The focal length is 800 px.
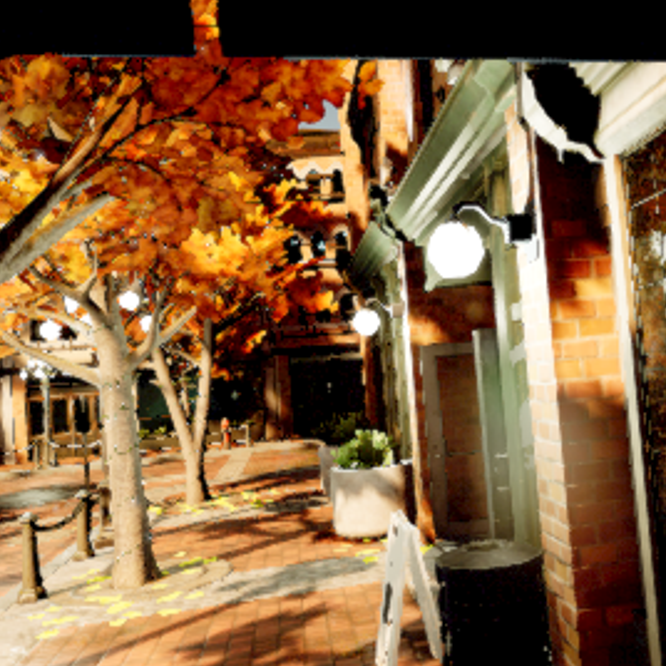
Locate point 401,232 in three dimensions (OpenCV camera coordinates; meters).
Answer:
(0.85, -1.17, 9.18)

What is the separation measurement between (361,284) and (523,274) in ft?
30.4

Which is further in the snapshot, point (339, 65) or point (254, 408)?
point (254, 408)

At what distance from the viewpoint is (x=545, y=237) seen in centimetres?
414

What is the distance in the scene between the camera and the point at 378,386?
13.9 m

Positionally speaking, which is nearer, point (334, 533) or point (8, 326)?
point (8, 326)

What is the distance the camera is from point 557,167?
4.17m

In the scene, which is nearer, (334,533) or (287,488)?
(334,533)

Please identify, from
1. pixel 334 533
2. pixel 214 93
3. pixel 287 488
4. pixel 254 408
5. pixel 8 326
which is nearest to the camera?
pixel 214 93

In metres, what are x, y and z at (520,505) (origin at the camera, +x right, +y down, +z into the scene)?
(1.34, 1.21, 5.41)

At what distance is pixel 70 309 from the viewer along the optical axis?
11.7m

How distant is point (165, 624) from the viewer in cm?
732

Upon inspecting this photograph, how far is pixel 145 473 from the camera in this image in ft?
76.6

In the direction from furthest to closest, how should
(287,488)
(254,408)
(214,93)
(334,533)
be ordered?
(254,408), (287,488), (334,533), (214,93)

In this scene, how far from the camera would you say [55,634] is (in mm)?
7325

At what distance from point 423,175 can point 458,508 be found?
396 cm

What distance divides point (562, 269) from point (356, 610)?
159 inches

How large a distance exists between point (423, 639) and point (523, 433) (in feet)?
6.22

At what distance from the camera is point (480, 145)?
5555 millimetres

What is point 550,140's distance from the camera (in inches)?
162

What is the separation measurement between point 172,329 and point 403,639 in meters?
4.35

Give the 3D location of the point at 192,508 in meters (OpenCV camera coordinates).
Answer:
(-2.21, 2.96, 14.18)

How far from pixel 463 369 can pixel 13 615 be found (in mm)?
5082
